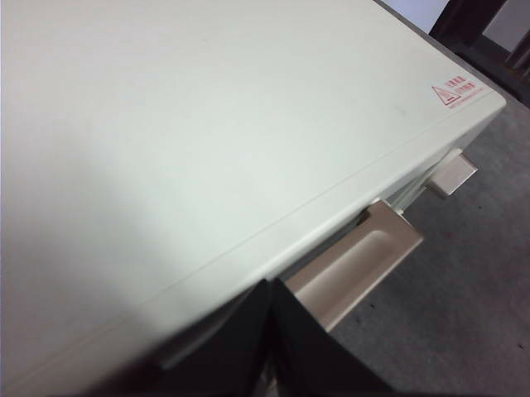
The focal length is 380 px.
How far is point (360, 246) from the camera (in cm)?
15.3
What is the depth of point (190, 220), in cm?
12.7
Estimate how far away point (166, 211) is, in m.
0.127
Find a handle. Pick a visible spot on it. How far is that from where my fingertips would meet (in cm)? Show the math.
Where the fingertips would meet: at (274, 289), depth ≈ 12.3 cm
Handle: at (357, 265), depth ≈ 14.7 cm
Forward = object depth - fingertip depth = 14.7 - 12.3 = 2.4 cm
Right of the fingertips ≈ 3.3 cm
Down from the fingertips ≈ -0.4 cm
Straight-line distance = √(forward² + right² + down²) = √(2.4² + 3.3² + (-0.4)²) = 4.1 cm
